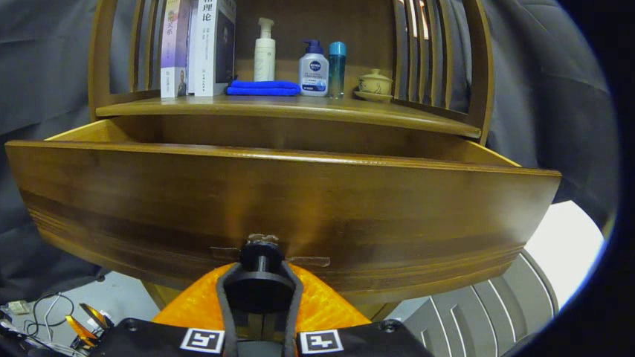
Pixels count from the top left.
What is the depth value of the dark round knob at column 261, row 282 (inches)? Don't use digits.
four inches

Estimate, in the real 3D scene, the distance from the white pump bottle at column 265, row 50 to the dark round knob at column 261, row 282. Report lengths in inches. Don't use digits.
nineteen inches

How far does the folded blue cloth at column 262, row 88 lie from the point of view of this shot (inches)? Don't use digits.
sixteen inches

What's farther from the viewpoint: the point at column 360, row 302 or the wooden drawer at column 275, row 205?
the point at column 360, row 302

Please report the distance between the lens and the white pump bottle at column 265, row 50. Report lengths in inches. Don't use digits.
seventeen inches

Now find how far the blue bottle at column 337, row 68 is from the small lidded pot at column 375, row 83. Report lengths in inches. Don't use digits.
three inches

